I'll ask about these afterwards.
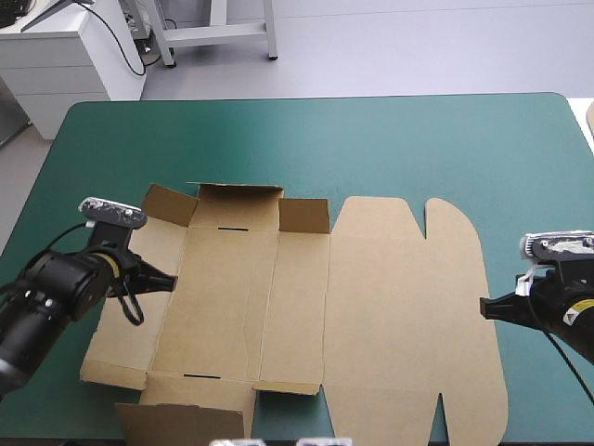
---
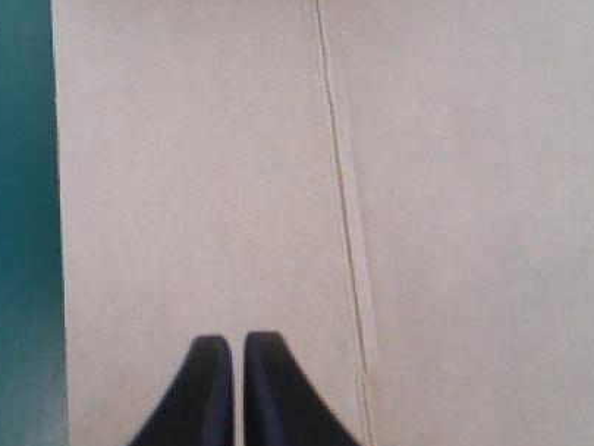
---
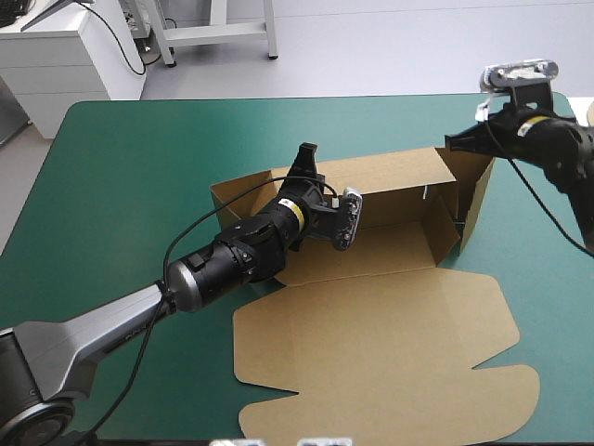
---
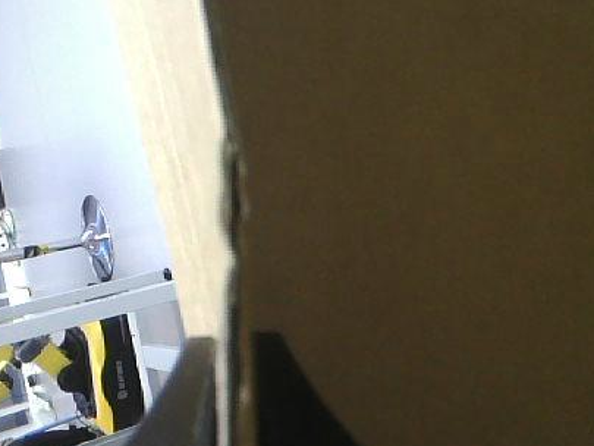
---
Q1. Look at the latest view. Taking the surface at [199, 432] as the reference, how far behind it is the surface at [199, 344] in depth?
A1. About 26 mm

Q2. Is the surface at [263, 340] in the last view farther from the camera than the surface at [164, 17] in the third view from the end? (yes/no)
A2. No

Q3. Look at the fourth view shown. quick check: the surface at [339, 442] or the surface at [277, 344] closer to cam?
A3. The surface at [339, 442]

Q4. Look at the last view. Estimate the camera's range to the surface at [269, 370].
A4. About 102 mm

